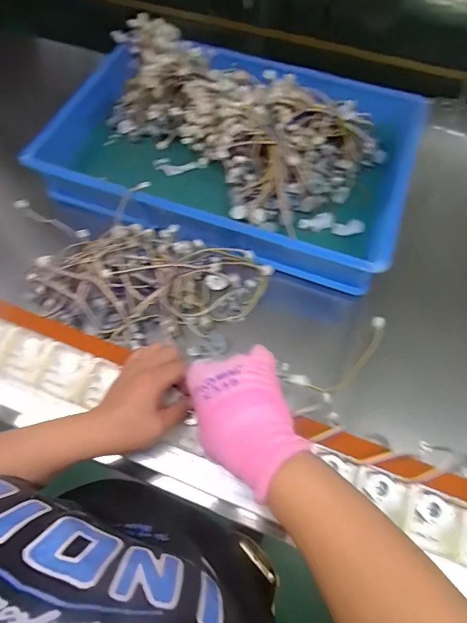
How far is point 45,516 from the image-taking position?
0.252 meters

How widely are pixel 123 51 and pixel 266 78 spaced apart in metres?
0.322

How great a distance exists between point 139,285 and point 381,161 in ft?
1.675

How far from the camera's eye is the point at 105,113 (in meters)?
0.736

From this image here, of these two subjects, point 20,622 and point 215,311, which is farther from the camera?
point 215,311

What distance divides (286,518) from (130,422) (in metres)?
0.160

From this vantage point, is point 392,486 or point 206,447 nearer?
point 206,447

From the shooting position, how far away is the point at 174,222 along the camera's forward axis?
629mm

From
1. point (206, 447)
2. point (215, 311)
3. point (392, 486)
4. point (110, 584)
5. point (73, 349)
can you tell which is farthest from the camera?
point (215, 311)

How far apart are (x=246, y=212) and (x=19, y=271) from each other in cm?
47.7

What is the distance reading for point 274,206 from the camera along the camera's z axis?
2.102ft

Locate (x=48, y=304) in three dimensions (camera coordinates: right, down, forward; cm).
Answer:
(-28.0, -1.1, 57.6)

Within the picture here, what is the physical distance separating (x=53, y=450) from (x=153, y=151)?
0.618 meters

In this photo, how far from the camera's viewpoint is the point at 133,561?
24.0 centimetres

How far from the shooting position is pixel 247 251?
2.000 ft

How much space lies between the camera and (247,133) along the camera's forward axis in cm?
60.9

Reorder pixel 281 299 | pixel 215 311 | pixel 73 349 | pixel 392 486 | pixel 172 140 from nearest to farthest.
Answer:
pixel 392 486 → pixel 73 349 → pixel 215 311 → pixel 281 299 → pixel 172 140

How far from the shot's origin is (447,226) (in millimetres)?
856

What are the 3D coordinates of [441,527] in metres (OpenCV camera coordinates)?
(0.195, 0.203, 0.353)

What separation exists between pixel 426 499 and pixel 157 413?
26.8cm

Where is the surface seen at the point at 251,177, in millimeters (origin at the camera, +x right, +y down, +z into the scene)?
(32, -240, 674)

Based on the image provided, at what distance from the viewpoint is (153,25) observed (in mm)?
743
